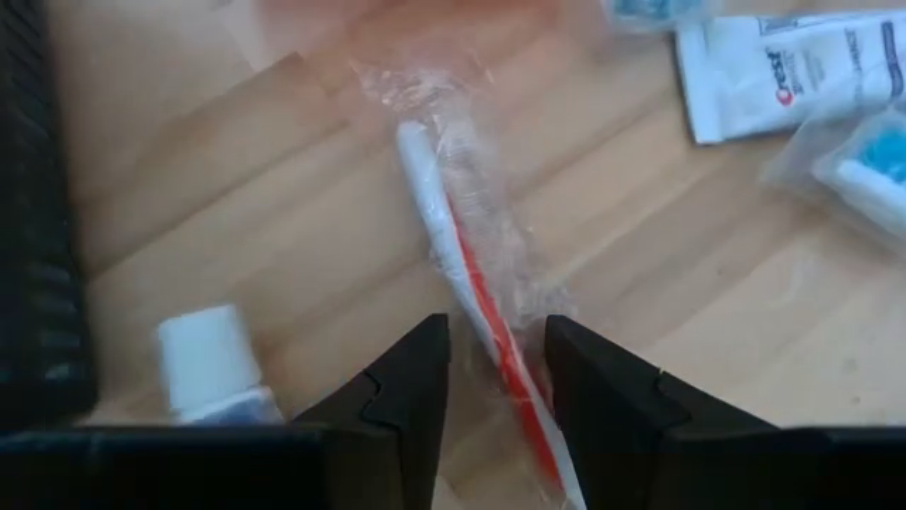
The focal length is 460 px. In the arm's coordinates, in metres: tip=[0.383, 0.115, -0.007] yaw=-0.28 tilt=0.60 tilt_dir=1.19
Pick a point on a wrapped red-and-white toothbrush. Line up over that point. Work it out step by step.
Wrapped red-and-white toothbrush: at (474, 303)
Where the gripper would land: (499, 339)
Offset right in the image ≈ -0.006 m
Offset up in the image ≈ 0.008 m
Image right, in the arm's axes = (cos(yaw), sin(yaw)) = (cos(-0.28), sin(-0.28)) = (0.961, -0.276)
Image up, in the arm's axes = (-sin(yaw), cos(yaw)) = (0.276, 0.961)
Move = offset right · image right + offset up · image up = -0.006 · (0.961, -0.276) + 0.008 · (0.276, 0.961) = (-0.004, 0.009) m
Target = tip + move = (0.383, 0.115) + (-0.004, 0.009) = (0.379, 0.124) m
Length of the move = √((-0.004)² + 0.009²) = 0.010 m
Lined up before moving (within 0.02 m)? 0.010 < 0.02, so yes
